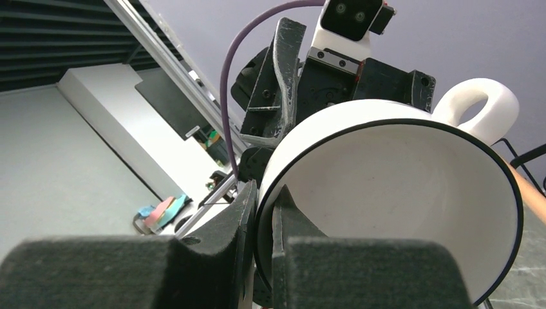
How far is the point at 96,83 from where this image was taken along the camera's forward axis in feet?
9.703

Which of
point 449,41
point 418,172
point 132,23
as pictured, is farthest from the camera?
point 132,23

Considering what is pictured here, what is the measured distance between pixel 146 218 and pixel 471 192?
312.4 cm

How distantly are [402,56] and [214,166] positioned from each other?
3.306 metres

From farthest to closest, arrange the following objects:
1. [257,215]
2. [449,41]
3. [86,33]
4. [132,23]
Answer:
1. [86,33]
2. [132,23]
3. [449,41]
4. [257,215]

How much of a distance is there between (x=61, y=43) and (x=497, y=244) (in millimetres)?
3421

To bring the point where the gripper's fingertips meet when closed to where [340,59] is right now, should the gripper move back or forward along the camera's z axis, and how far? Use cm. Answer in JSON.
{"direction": "forward", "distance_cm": 8.8}

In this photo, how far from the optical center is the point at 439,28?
1.669 ft

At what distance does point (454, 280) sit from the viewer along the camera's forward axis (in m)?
0.032

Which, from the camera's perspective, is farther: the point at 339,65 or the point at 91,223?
the point at 91,223

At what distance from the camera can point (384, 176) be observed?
152 mm

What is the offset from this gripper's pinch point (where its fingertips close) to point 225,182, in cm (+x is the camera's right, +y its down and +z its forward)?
(-14.4, 6.4, 64.0)

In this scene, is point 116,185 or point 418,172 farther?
point 116,185

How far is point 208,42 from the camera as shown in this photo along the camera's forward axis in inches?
26.28

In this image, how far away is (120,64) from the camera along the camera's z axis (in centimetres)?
337.0

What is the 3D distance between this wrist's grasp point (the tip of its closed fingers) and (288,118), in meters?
0.040

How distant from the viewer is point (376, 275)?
31 mm

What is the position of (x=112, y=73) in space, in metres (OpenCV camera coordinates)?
(-1.916, -0.919, 3.202)

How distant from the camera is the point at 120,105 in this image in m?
3.044

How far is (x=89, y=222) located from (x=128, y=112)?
3.997ft

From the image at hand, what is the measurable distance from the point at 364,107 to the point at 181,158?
3.386 m

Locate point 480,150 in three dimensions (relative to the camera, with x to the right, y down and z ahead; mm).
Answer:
(79, -1, 108)

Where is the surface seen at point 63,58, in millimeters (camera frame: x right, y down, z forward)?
(-2117, -936, 2723)

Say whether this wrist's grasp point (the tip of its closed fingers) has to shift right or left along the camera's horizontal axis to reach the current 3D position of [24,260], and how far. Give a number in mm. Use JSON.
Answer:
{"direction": "left", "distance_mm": 24}

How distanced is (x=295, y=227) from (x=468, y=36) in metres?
0.586

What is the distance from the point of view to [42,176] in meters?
2.392

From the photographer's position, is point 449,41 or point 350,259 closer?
point 350,259
